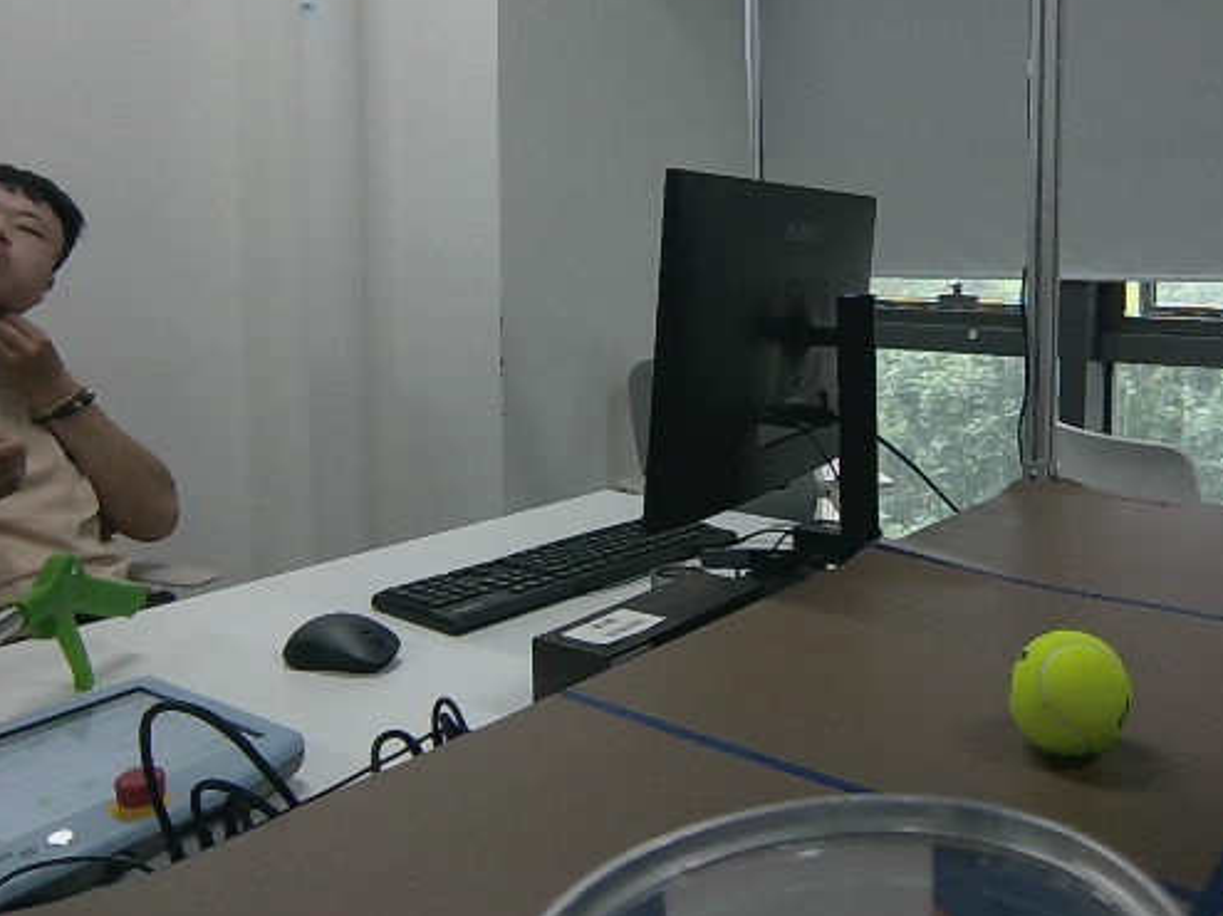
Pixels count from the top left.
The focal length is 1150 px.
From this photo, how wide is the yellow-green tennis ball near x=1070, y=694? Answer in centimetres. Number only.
6.4

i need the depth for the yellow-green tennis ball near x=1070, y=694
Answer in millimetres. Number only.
626

